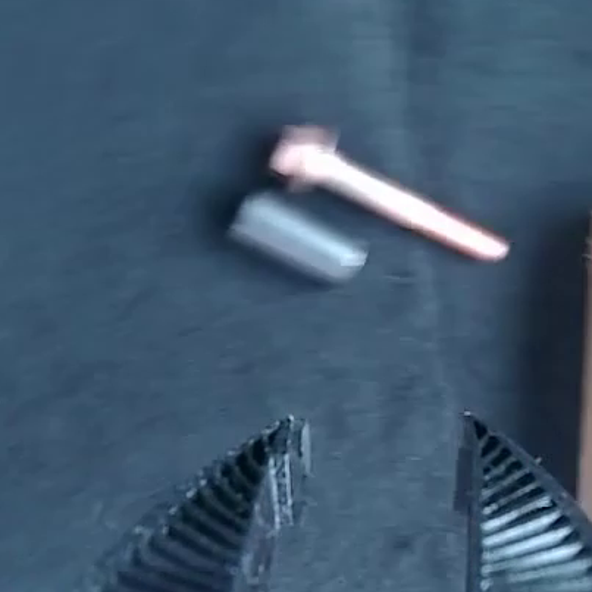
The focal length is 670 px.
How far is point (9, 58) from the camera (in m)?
0.187
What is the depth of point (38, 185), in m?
0.194
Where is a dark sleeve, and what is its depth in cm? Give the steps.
Location: (298, 235)
Endpoints: (239, 207), (361, 268)
Span in pixels = √((361 - 239)² + (268 - 207)²) = 136 px
Real span ≈ 4.0 cm
Depth = focal length · real span / span in pixels = 670 · 4.0 / 136 = 19.7 cm
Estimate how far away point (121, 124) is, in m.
0.196
